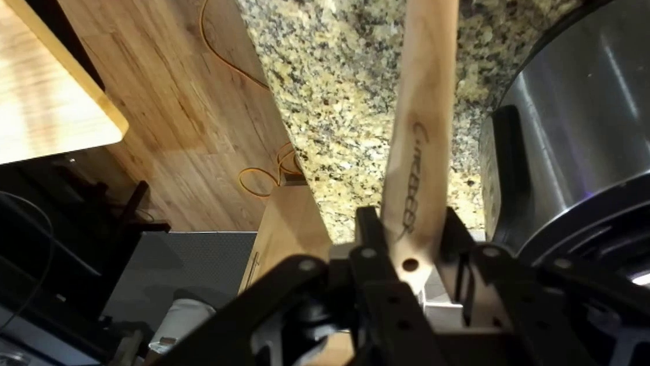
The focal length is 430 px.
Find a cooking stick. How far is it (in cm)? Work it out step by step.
Location: (415, 183)
Opposite edges: (392, 135), (450, 140)
Apparent size = √((450 - 392)² + (140 - 135)²) = 58 px
True size ≈ 1.9 cm
Depth = focal length · true size / apparent size = 430 · 1.9 / 58 = 14.1 cm
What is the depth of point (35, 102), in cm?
43.0
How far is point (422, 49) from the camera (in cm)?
14.3
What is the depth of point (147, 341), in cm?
403.3
